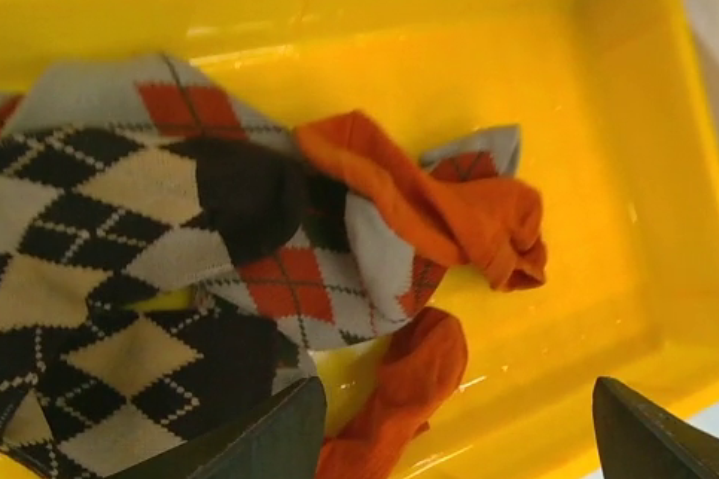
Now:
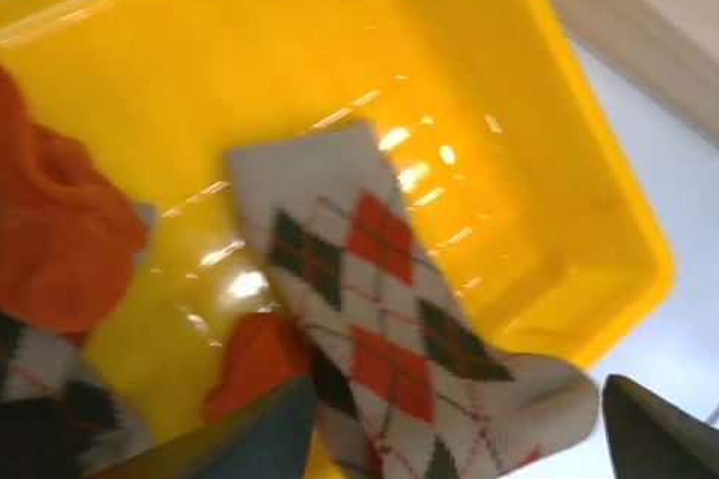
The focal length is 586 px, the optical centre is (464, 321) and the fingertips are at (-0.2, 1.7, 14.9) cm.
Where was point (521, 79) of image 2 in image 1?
[670, 174]
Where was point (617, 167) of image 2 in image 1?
out of view
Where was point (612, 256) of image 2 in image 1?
[709, 337]
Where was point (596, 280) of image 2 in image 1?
[687, 356]
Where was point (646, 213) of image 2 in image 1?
out of view
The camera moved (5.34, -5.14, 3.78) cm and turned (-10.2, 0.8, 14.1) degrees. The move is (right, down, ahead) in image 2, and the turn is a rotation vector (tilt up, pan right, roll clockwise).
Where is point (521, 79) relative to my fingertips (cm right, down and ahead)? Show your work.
In image 1: (670, 174)
Lens distortion: small
Corrected for the turn = (670, 174) rotated by (10.2, -0.8, -14.1) degrees = (617, 9)
Shift in x = 617 - 521 = 96 px
Pixels from centre = 617 - 464 = 153 px
Depth = (focal length * move right - pixels from centre * move ahead) / shift = (586 * 5.34 - 153 * 3.78) / 96 = (3129.24 - 578.34) / 96 = 2550.9 / 96 = 26.6 cm
Right of the camera = (x - centre x) * depth / focal length = (521 - 464) * 26.6 / 586 = 2.6 cm
Down from the camera = (y - centre y) * depth / focal length = (79 - 321) * 26.6 / 586 = -11.0 cm
From the fingertips = (right, down, depth) - fingertips = (2.6, -11.0, 26.6) - (-0.2, 1.7, 14.9) = (2.8, -12.7, 11.7) cm
Is that point where the fingertips would close? no
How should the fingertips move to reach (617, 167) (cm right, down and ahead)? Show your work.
In image 1: out of view, so can't triangulate
Depth: about 26.2 cm
Right of the camera = (x - centre x) * depth / focal length = (617 - 464) * 26.2 / 586 = 6.8 cm
Down from the camera = (y - centre y) * depth / focal length = (167 - 321) * 26.2 / 586 = -6.9 cm
From the fingertips = (right, down, depth) - fingertips = (6.8, -6.9, 26.2) - (-0.2, 1.7, 14.9) = (7.0, -8.6, 11.3) cm
Is that point where the fingertips would close? no
